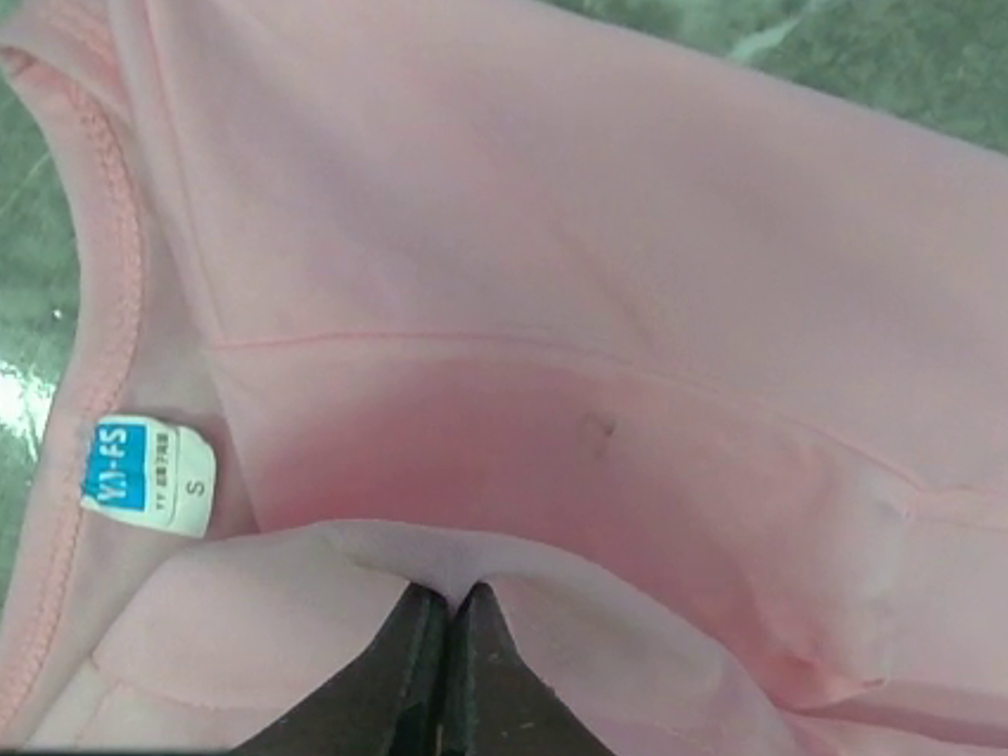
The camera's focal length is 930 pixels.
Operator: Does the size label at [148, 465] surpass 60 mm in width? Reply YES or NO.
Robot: NO
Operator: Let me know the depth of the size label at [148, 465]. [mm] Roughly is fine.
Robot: 207
